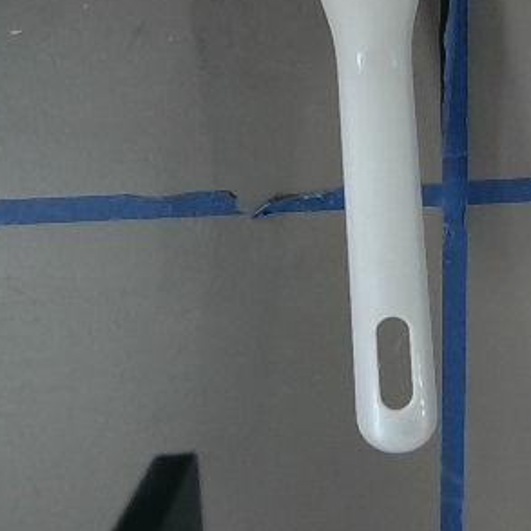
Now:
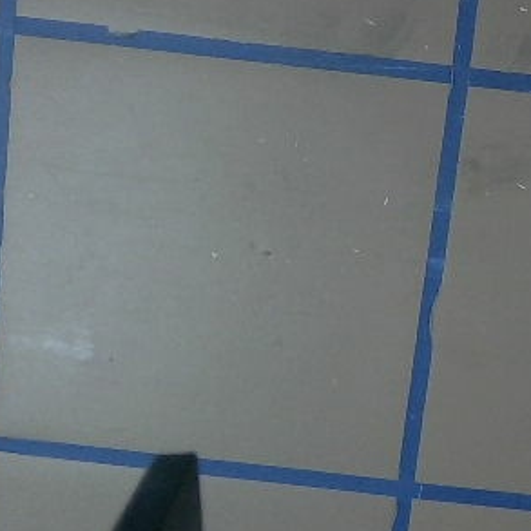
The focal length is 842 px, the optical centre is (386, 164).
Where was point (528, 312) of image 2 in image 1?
[12, 504]
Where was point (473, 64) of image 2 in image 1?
out of view
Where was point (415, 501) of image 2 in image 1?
out of view
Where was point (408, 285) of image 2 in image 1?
out of view
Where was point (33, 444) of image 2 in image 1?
out of view
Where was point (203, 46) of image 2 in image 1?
out of view
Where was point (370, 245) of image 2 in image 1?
out of view
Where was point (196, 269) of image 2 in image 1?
out of view
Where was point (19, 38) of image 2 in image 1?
out of view
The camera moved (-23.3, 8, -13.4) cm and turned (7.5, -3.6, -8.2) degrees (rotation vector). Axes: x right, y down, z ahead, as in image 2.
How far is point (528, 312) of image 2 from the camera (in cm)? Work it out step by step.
Same point in image 1: (12, 504)
Lens distortion: small
Without the rotation = (12, 504) rotated by (-7.5, 3.6, 8.2) degrees = (0, 571)
Disparity in x = 0 - 528 = -528 px
Pixels from centre = 0 - 386 = -386 px
Depth = (focal length * move right - pixels from centre * move ahead) / disparity = (842 * (-23.3) - (-386) * (-13.4)) / (-528) = (-19618.6 - 5172.4) / (-528) = -24791 / (-528) = 47.0 cm
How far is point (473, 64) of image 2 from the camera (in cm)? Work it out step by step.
Same point in image 1: out of view, so can't triangulate
Depth ~ 44.9 cm
